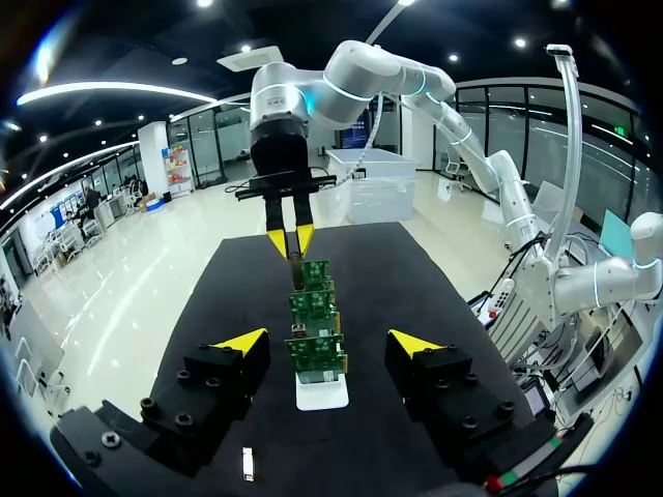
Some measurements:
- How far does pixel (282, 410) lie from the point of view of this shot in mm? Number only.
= 267
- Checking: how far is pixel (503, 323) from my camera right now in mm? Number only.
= 577
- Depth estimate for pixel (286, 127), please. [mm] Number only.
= 217
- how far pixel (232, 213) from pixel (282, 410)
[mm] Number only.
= 3536
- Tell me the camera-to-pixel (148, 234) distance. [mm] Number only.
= 2956
